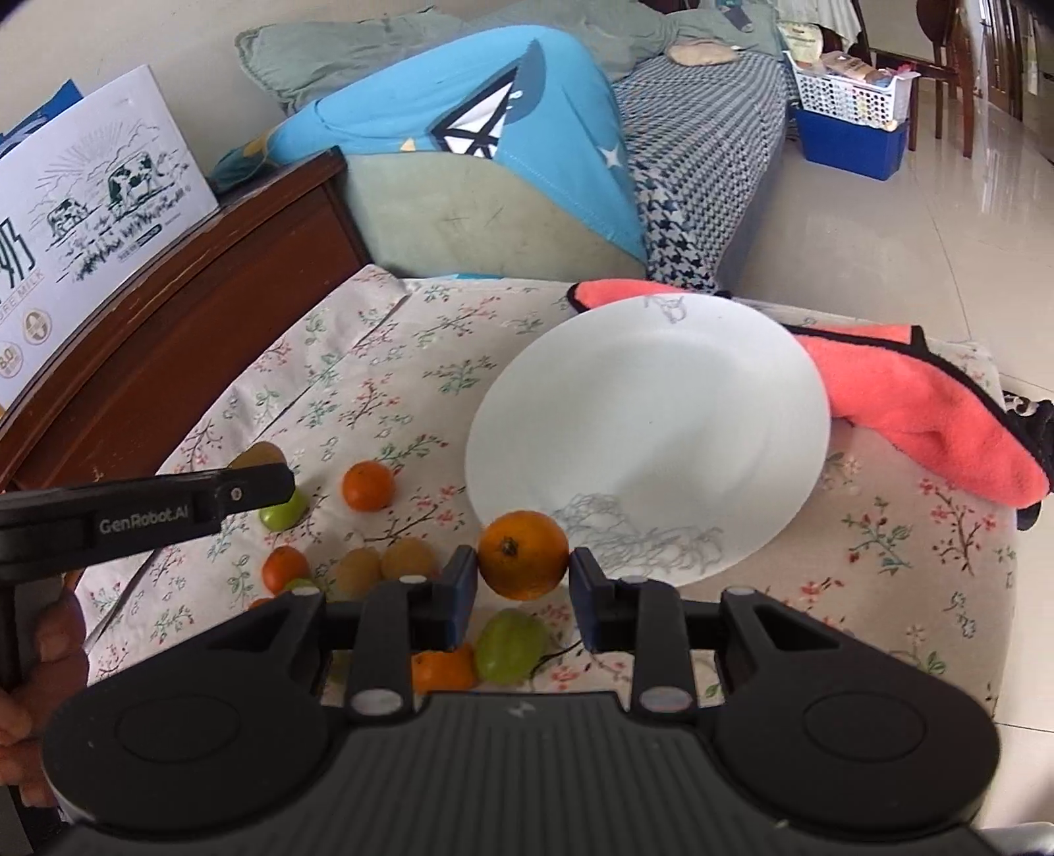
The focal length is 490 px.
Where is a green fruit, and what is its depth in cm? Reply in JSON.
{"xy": [514, 640], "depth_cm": 18.9}
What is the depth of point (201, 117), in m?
0.56
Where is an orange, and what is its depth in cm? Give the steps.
Location: (521, 551)
Edge pixels: (523, 511), (523, 600)
Span in pixels = 600 - 511 = 89 px
Physical span ~ 2.6 cm
Depth = focal length * physical span / span in pixels = 490 * 2.6 / 89 = 14.3 cm
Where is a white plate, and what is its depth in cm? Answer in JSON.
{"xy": [667, 426], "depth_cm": 25.8}
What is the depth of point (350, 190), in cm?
47.4
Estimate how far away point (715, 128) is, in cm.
63.2
